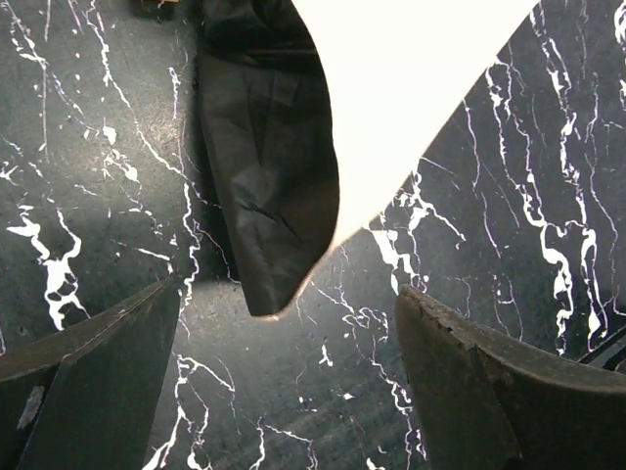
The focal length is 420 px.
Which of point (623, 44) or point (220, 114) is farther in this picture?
point (623, 44)

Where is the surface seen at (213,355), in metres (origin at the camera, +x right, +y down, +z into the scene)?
(-0.059, 0.071, 0.245)

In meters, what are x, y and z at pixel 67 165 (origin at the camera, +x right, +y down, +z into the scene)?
(-0.124, -0.035, 0.205)

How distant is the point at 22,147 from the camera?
0.196 metres

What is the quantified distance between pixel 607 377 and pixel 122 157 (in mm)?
216

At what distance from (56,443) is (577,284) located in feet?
1.346

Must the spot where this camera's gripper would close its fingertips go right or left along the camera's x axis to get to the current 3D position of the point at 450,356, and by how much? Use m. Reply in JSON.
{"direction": "right", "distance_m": 0.042}

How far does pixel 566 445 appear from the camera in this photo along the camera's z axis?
2.35 inches

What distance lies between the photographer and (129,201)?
0.218 m

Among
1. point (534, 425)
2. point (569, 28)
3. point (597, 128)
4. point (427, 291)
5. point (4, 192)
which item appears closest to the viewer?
point (534, 425)

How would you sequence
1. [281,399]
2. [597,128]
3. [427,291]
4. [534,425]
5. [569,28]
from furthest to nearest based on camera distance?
1. [597,128]
2. [569,28]
3. [427,291]
4. [281,399]
5. [534,425]

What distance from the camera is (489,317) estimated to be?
0.336 m

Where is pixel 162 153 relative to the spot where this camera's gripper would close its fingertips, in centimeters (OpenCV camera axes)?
(-7.0, -6.3, 7.5)

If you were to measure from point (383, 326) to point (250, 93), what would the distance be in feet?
0.575

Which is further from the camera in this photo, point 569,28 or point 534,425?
point 569,28

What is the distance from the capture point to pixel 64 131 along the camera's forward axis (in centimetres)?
20.3

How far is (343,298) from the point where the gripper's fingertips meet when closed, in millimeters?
135

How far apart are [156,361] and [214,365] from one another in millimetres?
126

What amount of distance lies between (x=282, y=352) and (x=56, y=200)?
0.154m

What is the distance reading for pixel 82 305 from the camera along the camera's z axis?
0.213 m

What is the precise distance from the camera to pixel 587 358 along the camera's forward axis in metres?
0.395

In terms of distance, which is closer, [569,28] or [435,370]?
[435,370]

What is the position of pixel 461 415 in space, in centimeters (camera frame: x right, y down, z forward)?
(3.2, 3.9, 9.3)

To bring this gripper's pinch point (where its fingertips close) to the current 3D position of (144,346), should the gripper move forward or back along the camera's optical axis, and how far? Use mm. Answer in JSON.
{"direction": "back", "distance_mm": 34}

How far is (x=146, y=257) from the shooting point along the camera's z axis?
22.4 centimetres

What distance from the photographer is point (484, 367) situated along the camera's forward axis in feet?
0.271

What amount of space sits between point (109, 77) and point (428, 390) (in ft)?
0.673
